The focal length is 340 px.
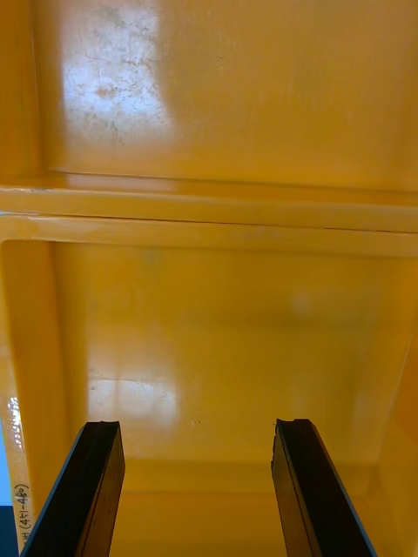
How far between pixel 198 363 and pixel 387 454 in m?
0.204

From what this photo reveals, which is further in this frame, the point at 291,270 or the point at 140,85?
the point at 291,270

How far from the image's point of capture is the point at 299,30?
22.2 cm

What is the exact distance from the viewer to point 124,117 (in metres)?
0.236

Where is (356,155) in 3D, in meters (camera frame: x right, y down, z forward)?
(0.113, -0.083, 0.246)

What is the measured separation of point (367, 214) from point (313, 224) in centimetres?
3.1

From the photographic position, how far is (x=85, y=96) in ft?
0.759

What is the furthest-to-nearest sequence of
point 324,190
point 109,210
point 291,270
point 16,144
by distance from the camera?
point 291,270 > point 324,190 > point 16,144 > point 109,210

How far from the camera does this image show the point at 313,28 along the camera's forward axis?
22.2cm

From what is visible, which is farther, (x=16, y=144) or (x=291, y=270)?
(x=291, y=270)

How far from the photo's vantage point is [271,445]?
32.0 cm

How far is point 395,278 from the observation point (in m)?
0.275

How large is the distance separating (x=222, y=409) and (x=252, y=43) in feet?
0.950

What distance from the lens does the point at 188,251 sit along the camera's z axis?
265 mm

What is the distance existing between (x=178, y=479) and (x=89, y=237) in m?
0.265

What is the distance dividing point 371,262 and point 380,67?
0.138 m

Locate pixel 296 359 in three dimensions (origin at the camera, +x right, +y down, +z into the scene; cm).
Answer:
(8.3, 7.8, 29.5)

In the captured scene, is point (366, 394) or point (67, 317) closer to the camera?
point (67, 317)

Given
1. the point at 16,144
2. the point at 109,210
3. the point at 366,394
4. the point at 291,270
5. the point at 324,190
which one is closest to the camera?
the point at 109,210

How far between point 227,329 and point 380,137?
18.4 centimetres

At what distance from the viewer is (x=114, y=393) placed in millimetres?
303

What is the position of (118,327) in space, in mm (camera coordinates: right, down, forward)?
(-68, 48, 283)

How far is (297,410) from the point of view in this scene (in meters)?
0.312
